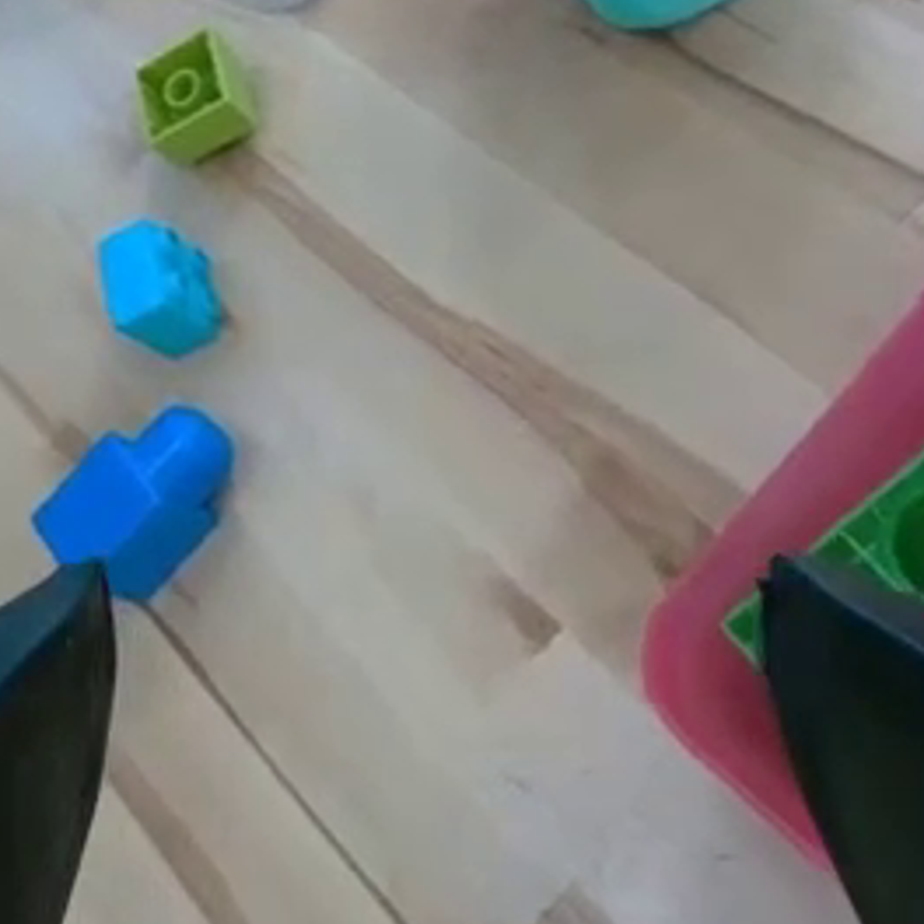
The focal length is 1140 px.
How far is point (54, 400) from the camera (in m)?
0.394
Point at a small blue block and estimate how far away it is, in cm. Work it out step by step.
Pixel: (131, 512)
Edges: (87, 450), (198, 542)
Size in pixels = √((198 - 87)² + (542 - 450)²) = 144 px
Actual size ≈ 4.3 cm
Depth = focal length × actual size / size in pixels = 1140 × 4.3 / 144 = 34.0 cm
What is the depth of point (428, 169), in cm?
34.7
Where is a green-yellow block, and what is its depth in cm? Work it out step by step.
Pixel: (201, 110)
Edges: (168, 49), (220, 153)
Size in pixels = √((220 - 168)² + (153 - 49)²) = 116 px
Actual size ≈ 4.0 cm
Depth = focal length × actual size / size in pixels = 1140 × 4.0 / 116 = 39.3 cm
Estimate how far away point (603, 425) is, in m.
0.303
